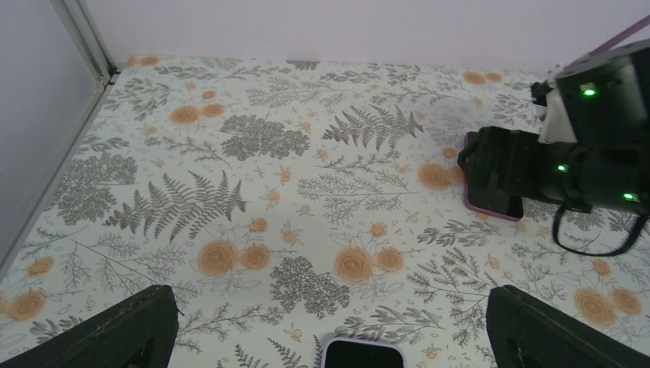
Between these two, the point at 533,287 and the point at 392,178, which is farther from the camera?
the point at 392,178

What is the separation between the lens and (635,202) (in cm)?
23.6

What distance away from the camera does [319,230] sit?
0.382 metres

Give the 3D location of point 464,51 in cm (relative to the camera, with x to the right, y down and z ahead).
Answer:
(24.8, -23.5, 59.1)

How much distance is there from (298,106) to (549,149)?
335 millimetres

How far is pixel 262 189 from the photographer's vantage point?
1.352ft

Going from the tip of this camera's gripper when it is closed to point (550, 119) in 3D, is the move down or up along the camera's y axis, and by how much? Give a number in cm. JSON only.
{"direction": "up", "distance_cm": 9.7}

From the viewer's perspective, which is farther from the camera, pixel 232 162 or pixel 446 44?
pixel 446 44

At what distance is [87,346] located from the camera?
0.204ft

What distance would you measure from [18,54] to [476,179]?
0.568 metres

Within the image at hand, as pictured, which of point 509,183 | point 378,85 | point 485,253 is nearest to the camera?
point 509,183

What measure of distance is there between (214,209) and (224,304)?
0.114 m

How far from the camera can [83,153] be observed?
16.79 inches

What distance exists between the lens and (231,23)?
1.747ft

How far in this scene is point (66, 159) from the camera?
0.434 metres

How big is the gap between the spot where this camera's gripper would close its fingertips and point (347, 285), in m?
0.261

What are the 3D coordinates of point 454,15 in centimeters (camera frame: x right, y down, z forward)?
(20.8, -27.3, 53.7)

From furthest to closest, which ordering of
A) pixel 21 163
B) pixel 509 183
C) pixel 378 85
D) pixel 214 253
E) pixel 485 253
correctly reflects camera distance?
pixel 378 85, pixel 21 163, pixel 485 253, pixel 214 253, pixel 509 183

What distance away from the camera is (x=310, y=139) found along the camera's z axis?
1.549 feet

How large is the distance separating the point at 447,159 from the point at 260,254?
28.6 cm

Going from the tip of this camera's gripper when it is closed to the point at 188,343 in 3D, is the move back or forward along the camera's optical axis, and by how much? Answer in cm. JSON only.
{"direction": "forward", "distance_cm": 20.6}

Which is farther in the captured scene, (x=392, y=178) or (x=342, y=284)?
(x=392, y=178)

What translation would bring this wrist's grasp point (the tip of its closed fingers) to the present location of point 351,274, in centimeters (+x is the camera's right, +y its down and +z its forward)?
(2.5, 6.2, 25.8)

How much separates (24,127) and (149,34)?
232mm

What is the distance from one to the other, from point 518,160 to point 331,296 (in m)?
0.232

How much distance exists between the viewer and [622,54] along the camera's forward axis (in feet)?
0.726

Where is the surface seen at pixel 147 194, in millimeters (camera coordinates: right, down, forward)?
(-214, 14, 396)
